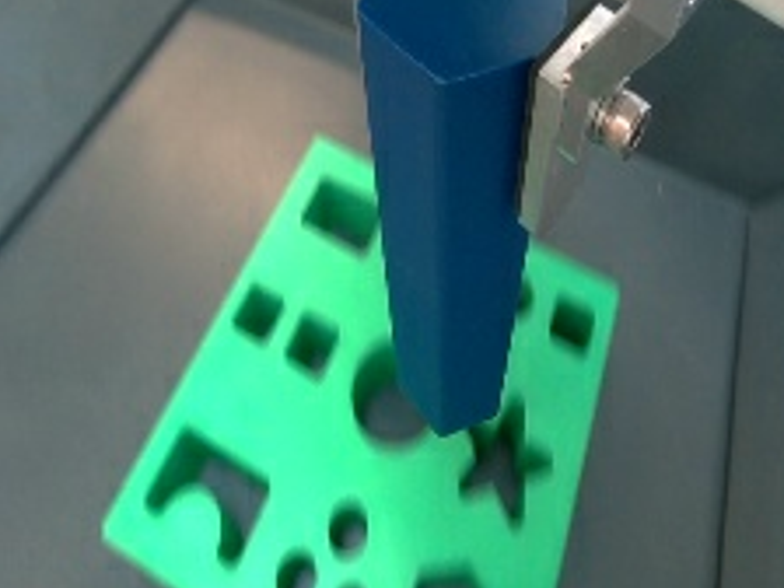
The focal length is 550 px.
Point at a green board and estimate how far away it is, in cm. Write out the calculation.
Pixel: (288, 491)
Endpoints: (197, 353), (563, 536)
Size in the image = √((563 − 197)² + (536 − 353)²) = 409 px
Actual size ≈ 23.0 cm
Distance from the camera = focal length × actual size / size in the image = 550 × 23.0 / 409 = 30.9 cm
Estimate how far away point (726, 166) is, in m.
0.44
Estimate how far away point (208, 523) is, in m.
0.29
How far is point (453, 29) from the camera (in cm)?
11.8
